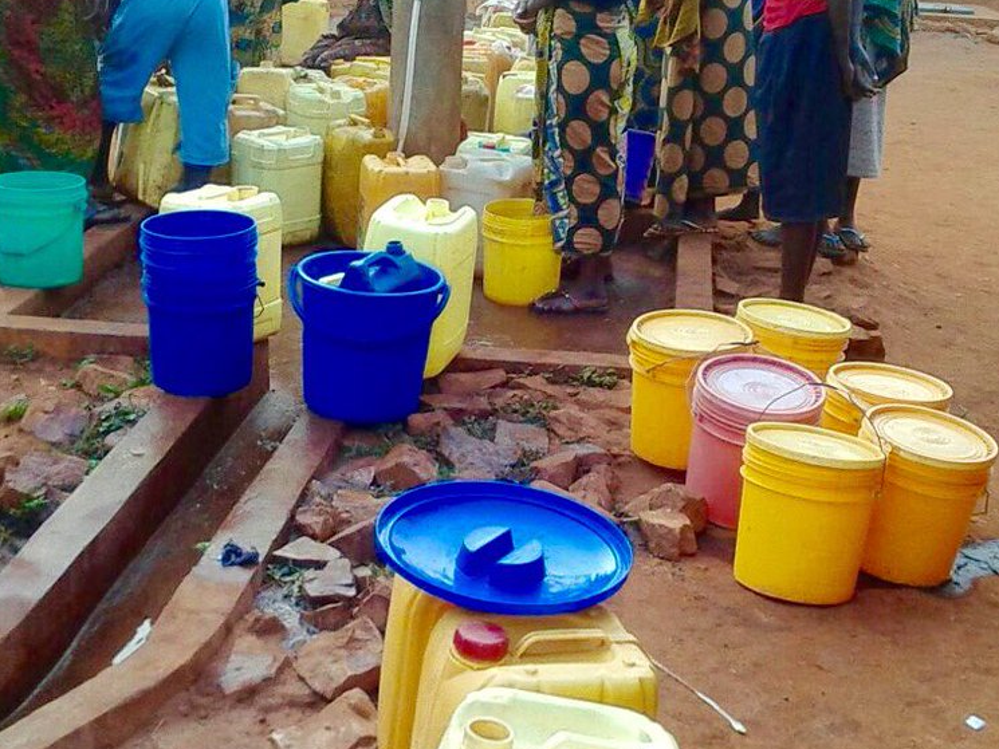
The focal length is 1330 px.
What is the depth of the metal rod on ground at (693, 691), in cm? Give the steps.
Endpoints: (652, 658), (746, 734)
Physical size ≈ 26.1 cm
Apparent size = √((746 - 652)² + (734 - 658)²) = 121 px
Depth = focal length × physical size / apparent size = 1330 × 26.1 / 121 = 286.9 cm
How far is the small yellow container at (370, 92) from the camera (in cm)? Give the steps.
Endpoints: (337, 80), (387, 80)
Physical size ≈ 24.4 cm
Apparent size = 387 - 337 = 50 px
Depth = focal length × physical size / apparent size = 1330 × 24.4 / 50 = 649.0 cm
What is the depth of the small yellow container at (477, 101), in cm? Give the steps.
Endpoints: (476, 73), (474, 131)
Physical size ≈ 28.9 cm
Apparent size = √((476 - 474)² + (131 - 73)²) = 58 px
Depth = focal length × physical size / apparent size = 1330 × 28.9 / 58 = 662.7 cm
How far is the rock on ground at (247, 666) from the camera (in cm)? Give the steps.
Endpoints: (218, 666), (281, 666)
Physical size ≈ 13.9 cm
Apparent size = 281 - 218 = 63 px
Depth = focal length × physical size / apparent size = 1330 × 13.9 / 63 = 293.4 cm
